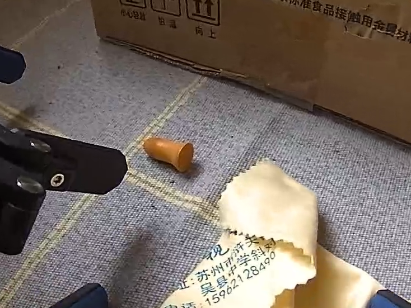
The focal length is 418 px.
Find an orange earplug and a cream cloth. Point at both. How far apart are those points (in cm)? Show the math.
Orange earplug: pixel (170, 152), depth ≈ 18.3 cm
Cream cloth: pixel (277, 301), depth ≈ 13.4 cm
Offset in the image plane ≈ 6.9 cm
Depth offset = 18.3 − 13.4 = 4.9 cm
Distance = √(offset in the image plane² + depth offset²) = √(6.9² + 4.9²) = 8.5 cm
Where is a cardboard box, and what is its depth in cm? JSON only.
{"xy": [311, 44], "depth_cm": 18.4}
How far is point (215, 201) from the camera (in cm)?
17.8
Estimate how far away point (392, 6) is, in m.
0.150
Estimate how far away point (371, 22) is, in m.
0.161
